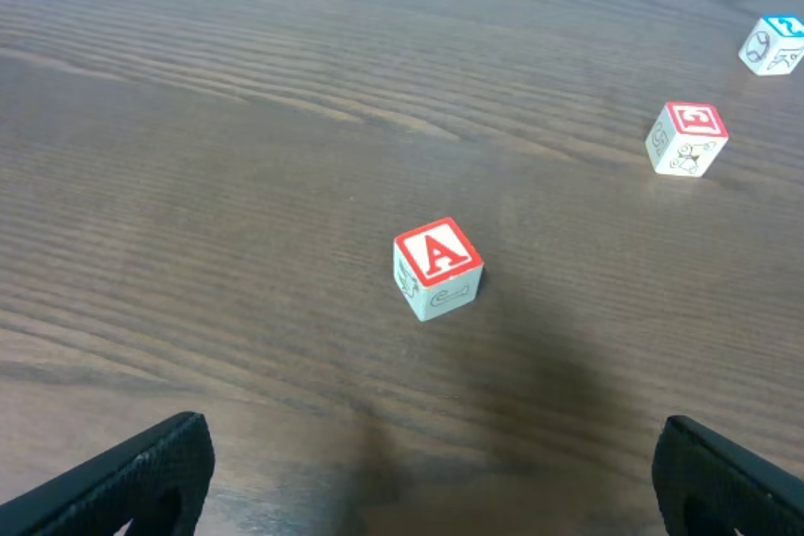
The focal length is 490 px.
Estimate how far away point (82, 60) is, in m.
0.319
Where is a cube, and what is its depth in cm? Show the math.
Location: (436, 261)
Endpoints: (417, 227), (457, 307)
Size in pixels = sqrt((457 - 417)**2 + (307 - 227)**2) = 89 px
True size ~ 4.1 cm
Distance = focal length * true size / size in pixels = 490 * 4.1 / 89 = 22.6 cm
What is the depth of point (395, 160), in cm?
28.3
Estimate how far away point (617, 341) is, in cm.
22.5
